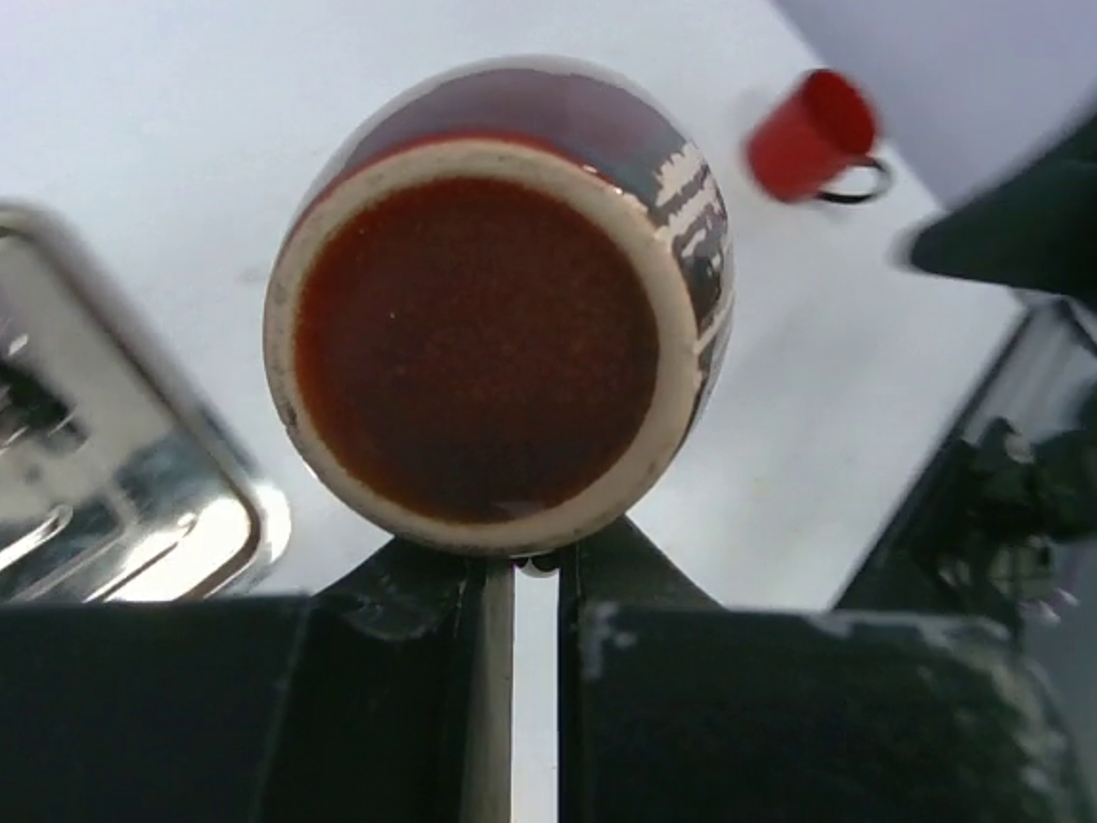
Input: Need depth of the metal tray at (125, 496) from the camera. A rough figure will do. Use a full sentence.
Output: The metal tray at (125, 496) sits 40 centimetres from the camera.
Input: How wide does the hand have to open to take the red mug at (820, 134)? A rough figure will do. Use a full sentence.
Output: From the image, the width of the red mug at (820, 134) is estimated at 11 centimetres.
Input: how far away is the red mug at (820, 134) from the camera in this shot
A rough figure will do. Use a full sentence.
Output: Judging by eye, the red mug at (820, 134) is 62 centimetres from the camera.
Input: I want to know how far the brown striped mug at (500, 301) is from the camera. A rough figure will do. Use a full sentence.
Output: Measured from the camera, the brown striped mug at (500, 301) is 8 centimetres away.
